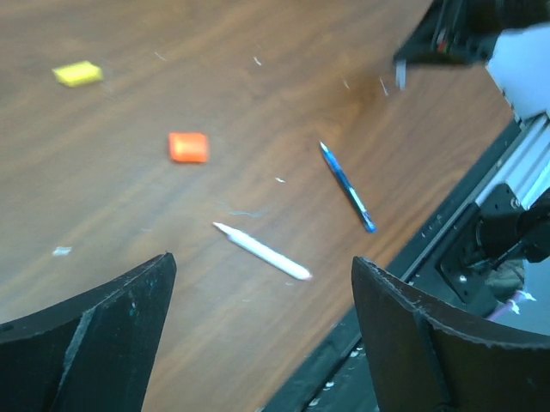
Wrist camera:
<question>Is the orange pen cap at column 187, row 146's width bigger than 20 millimeters?</question>
<answer>yep</answer>
<question>Seen from the camera, which is farther off, the dark blue pen at column 348, row 185 or the yellow pen cap at column 76, row 72?</question>
<answer>the dark blue pen</answer>
<question>Depth estimate for the white pen at column 262, row 251, please. (Unit: millimetres) A rough figure will do.</question>
<answer>around 340 millimeters</answer>
